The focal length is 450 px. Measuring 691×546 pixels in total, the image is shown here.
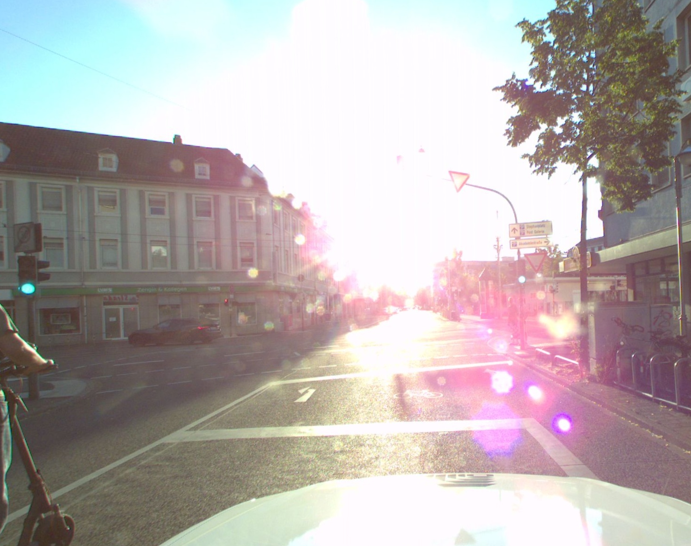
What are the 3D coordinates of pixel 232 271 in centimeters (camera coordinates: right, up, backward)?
(-809, -5, -3756)

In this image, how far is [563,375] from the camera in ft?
28.5

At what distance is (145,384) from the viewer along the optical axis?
39.7 ft

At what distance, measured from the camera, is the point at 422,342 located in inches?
777

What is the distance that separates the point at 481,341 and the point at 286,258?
27.2 meters

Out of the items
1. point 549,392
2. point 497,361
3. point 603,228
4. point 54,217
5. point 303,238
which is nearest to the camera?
point 549,392

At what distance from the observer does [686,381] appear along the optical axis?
6824mm

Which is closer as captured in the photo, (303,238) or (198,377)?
(198,377)

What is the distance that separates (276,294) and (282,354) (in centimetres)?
2213

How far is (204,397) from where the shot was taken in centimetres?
928

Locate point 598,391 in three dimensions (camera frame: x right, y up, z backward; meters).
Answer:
(4.14, -1.93, -6.64)

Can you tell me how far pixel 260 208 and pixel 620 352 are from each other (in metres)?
33.7

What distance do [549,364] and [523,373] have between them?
1.24 metres

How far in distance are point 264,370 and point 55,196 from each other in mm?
28960

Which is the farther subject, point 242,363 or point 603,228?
point 603,228

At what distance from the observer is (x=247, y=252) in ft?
125

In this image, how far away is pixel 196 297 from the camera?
1447 inches

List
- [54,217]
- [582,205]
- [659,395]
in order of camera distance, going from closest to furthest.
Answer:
[659,395] → [582,205] → [54,217]

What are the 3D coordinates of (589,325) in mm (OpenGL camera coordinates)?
(4801, -997, -8055)

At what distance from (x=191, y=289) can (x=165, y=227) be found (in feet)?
15.4

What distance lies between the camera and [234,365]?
48.5 feet

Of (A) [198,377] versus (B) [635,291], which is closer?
(A) [198,377]

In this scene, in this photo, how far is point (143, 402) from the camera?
30.5 ft
